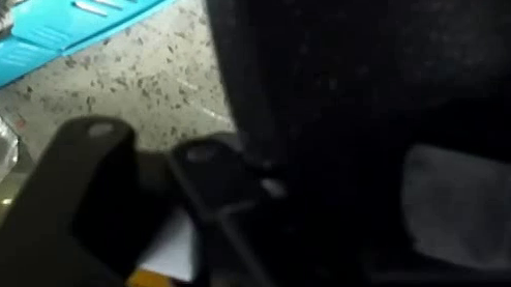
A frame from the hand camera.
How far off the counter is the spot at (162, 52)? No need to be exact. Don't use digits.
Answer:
zero centimetres
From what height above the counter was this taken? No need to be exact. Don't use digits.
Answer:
twenty-one centimetres
